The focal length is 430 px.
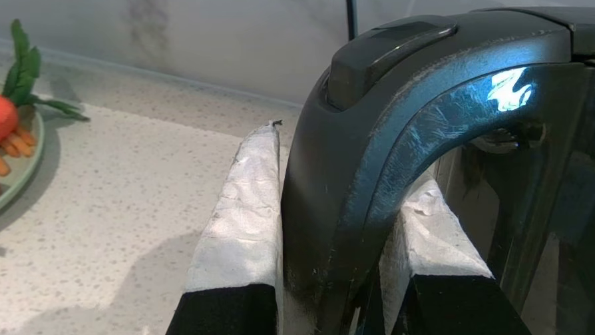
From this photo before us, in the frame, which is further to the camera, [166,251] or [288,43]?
[288,43]

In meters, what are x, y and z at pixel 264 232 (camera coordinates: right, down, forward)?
(-0.007, 0.014, 0.091)

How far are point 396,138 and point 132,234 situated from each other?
298mm

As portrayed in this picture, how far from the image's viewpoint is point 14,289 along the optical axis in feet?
0.94

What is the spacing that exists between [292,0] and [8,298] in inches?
12.20

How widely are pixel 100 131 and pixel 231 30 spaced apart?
16.0 centimetres

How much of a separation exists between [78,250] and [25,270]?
37 millimetres

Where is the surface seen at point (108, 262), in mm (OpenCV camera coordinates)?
(-142, 71, 318)

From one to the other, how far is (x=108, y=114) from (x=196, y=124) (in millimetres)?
89

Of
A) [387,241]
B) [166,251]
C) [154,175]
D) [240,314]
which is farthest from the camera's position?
[154,175]

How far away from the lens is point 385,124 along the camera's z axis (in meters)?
0.09

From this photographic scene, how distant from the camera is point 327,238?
0.10 m

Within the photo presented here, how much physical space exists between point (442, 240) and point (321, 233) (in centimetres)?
2.6

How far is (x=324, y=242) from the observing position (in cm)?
9.8

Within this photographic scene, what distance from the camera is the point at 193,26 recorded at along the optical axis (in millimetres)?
379

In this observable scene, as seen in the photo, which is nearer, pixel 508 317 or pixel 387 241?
pixel 508 317

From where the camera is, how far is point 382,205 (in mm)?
93

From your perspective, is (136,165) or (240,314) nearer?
(240,314)

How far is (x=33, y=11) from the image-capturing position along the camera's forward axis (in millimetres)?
368

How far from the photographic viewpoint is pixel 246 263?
0.08 meters

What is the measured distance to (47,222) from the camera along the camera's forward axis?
33.0 centimetres

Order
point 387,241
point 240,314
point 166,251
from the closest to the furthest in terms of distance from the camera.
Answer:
point 240,314 < point 387,241 < point 166,251

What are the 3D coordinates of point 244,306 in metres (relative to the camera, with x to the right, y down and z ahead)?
(-0.009, 0.024, 0.075)
